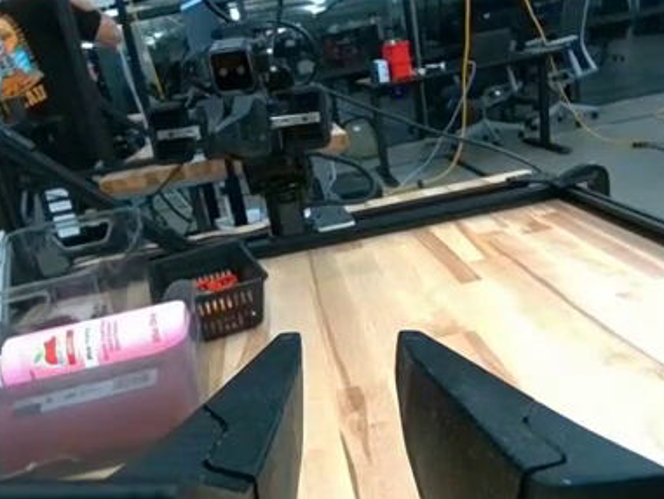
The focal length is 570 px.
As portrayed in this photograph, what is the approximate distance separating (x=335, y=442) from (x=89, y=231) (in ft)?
1.598

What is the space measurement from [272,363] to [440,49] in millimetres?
4380

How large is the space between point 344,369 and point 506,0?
4.370 meters

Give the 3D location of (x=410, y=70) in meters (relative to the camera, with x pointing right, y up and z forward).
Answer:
(0.544, 1.247, 4.046)

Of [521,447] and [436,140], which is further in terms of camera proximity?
[436,140]

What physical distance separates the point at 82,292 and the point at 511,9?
14.145 feet

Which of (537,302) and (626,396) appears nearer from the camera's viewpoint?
(626,396)

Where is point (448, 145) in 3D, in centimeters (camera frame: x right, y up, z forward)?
(91.6, 81.5, 456.3)

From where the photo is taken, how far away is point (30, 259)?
28.42 inches

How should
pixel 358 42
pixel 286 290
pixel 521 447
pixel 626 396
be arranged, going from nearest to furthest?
pixel 521 447 < pixel 626 396 < pixel 286 290 < pixel 358 42

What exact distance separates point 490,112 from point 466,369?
501.2 centimetres

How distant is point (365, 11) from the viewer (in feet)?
13.025

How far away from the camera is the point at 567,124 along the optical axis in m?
5.061

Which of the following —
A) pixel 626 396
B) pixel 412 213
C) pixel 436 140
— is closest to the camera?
pixel 626 396

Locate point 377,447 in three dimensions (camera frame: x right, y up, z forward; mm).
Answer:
(30, -130, 372)

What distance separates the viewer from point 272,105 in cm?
58.2

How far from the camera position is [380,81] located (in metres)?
4.058

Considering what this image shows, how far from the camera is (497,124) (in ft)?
15.627

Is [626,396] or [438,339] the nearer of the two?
[626,396]

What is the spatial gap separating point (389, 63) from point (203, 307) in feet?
12.389

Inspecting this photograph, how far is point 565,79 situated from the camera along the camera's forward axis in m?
4.631

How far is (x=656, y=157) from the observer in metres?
3.991

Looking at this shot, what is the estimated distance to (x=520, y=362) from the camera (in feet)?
1.429
